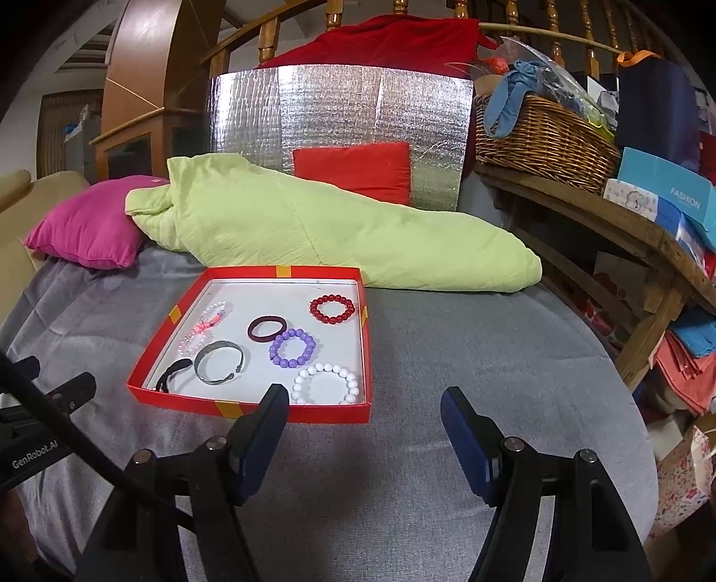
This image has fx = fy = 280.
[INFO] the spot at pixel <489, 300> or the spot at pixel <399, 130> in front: the spot at pixel <489, 300>
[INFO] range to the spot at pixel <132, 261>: 43cm
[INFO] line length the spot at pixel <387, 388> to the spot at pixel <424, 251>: 25cm
